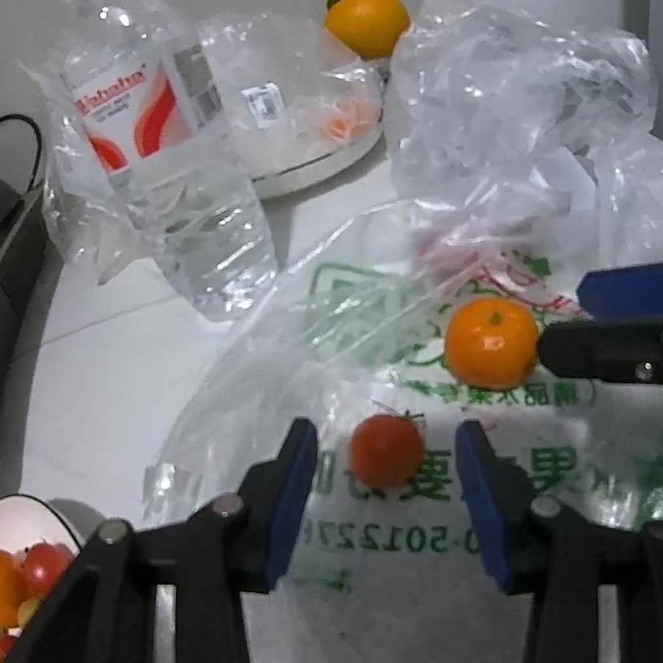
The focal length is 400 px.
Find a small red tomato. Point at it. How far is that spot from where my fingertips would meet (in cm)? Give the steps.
Where the fingertips would meet: pixel (382, 435), depth ≈ 13.1 cm
Small red tomato: pixel (386, 449), depth ≈ 13.7 cm
Ahead = object depth − fingertip depth = 13.7 − 13.1 = 0.6 cm
Right of the fingertips ≈ 0.1 cm
Down from the fingertips ≈ 0.7 cm
Distance = √(ahead² + right² + down²) = √(0.6² + 0.1² + 0.7²) = 0.9 cm
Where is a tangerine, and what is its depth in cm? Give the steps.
Pixel: (490, 341)
Edges: (485, 390), (495, 295)
Size in the image = √((495 − 485)² + (390 − 295)²) = 96 px
True size ≈ 3.8 cm
Depth = focal length × true size / size in the image = 400 × 3.8 / 96 = 15.8 cm
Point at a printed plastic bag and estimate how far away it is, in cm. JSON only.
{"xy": [451, 536], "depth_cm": 13.3}
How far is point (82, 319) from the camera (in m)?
0.258
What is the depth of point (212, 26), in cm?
20.3
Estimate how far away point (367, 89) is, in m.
0.266
